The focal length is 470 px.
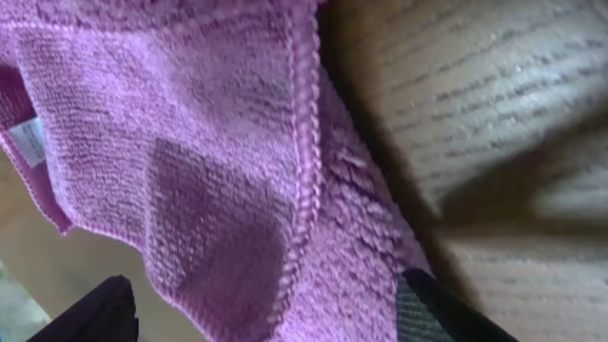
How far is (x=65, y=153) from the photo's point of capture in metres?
0.145

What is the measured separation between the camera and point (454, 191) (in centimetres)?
9.2

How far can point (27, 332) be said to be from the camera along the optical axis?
1.075 meters

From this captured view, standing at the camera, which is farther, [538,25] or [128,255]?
[128,255]

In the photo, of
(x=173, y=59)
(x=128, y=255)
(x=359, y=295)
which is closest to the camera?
(x=173, y=59)

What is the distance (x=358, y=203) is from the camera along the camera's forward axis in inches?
3.90

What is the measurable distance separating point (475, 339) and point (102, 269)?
0.318 m

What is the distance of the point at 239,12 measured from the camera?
73mm

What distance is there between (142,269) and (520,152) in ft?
0.768

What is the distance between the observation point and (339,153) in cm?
9.5

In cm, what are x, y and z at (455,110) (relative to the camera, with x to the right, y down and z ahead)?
(2.5, -1.0, 8.1)

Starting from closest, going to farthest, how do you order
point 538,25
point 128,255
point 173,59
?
1. point 538,25
2. point 173,59
3. point 128,255

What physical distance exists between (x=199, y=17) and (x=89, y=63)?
62 mm

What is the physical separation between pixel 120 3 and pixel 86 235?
260mm

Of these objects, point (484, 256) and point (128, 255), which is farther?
point (128, 255)

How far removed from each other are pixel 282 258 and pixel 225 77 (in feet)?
0.129

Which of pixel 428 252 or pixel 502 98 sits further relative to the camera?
pixel 428 252

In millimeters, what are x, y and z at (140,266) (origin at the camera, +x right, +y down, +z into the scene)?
(-94, 55, 263)

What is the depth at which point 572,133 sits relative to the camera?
2.84 inches

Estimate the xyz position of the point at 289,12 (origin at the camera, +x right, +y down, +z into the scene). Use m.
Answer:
(-0.002, -0.025, 0.072)

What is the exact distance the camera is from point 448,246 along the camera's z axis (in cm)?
10.2

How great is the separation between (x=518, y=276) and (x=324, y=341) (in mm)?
74

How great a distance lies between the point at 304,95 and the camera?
0.081 m
